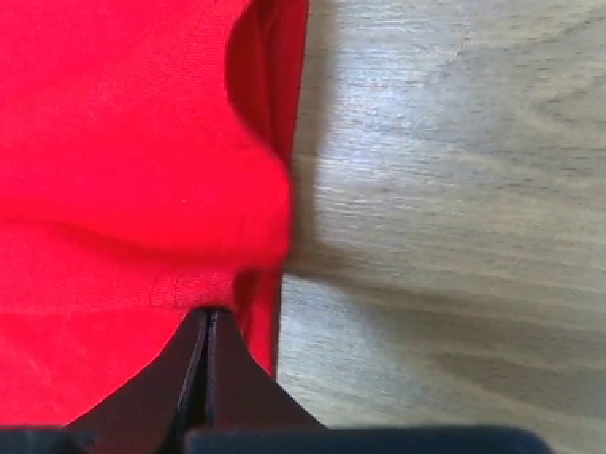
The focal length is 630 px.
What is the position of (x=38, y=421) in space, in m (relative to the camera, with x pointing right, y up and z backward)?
(-0.101, -0.074, -0.226)

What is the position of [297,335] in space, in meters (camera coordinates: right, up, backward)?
(-0.002, -0.031, -0.178)

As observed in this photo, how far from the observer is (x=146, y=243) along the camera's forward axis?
18.6 cm

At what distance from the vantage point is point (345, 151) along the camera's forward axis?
0.16 m

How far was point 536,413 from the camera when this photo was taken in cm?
15.6

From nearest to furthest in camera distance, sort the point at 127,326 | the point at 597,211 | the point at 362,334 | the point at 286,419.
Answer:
1. the point at 286,419
2. the point at 597,211
3. the point at 362,334
4. the point at 127,326

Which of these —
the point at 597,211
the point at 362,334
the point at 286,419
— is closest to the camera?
the point at 286,419

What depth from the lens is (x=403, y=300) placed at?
16.4cm

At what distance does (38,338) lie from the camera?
8.53 inches

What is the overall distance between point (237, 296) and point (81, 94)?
7.7 cm

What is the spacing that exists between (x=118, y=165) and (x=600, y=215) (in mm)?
128

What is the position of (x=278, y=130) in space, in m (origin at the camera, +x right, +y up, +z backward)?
(-0.007, 0.026, -0.168)

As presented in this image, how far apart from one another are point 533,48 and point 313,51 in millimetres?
52

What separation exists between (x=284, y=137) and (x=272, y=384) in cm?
8.7

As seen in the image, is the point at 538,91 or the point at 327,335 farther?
the point at 327,335

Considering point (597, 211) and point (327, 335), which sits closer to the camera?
point (597, 211)

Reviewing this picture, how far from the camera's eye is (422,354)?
16.4 centimetres

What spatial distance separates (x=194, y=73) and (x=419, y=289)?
0.268 ft

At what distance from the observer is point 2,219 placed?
208mm

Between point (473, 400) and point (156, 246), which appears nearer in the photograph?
point (473, 400)

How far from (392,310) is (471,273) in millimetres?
22

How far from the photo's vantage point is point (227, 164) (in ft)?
0.56

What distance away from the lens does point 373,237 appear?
0.16m
